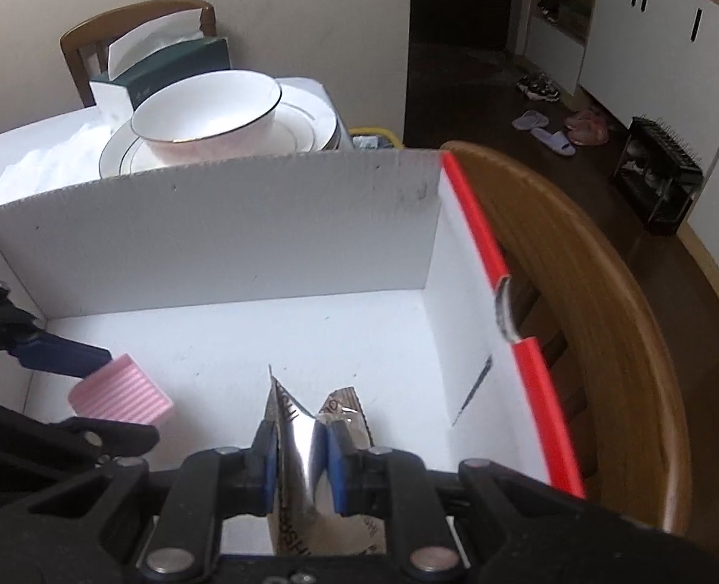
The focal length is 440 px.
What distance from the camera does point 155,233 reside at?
0.238 meters

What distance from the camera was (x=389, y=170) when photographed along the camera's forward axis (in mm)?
229

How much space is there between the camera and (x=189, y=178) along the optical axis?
0.713 ft

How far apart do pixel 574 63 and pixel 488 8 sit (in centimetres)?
75.0

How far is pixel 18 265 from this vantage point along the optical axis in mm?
231

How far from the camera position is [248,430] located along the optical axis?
0.234 meters

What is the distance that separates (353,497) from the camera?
0.304 feet

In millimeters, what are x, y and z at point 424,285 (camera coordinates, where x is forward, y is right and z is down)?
(297, 43, -4)

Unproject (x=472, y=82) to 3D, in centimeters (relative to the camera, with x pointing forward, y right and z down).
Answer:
(229.5, 66.2, -118.2)

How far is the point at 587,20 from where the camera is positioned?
5.993 feet

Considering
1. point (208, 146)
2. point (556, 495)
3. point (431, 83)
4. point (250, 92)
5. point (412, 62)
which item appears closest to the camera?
point (556, 495)

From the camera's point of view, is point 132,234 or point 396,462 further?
point 132,234

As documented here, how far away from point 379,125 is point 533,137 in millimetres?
988

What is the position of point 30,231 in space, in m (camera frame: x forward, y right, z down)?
(0.216, -0.196, -0.041)

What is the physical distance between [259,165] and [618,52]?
2235 mm

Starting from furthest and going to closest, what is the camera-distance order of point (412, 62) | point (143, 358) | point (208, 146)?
point (412, 62), point (208, 146), point (143, 358)

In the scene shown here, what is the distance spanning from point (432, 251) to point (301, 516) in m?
0.192

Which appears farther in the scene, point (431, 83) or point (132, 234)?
point (431, 83)

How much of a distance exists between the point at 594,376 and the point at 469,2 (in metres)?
2.862

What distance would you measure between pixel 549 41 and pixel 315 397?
2.799 m

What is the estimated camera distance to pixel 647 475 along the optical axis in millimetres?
210

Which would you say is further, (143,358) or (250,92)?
(250,92)

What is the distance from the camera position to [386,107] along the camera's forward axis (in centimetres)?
130.1
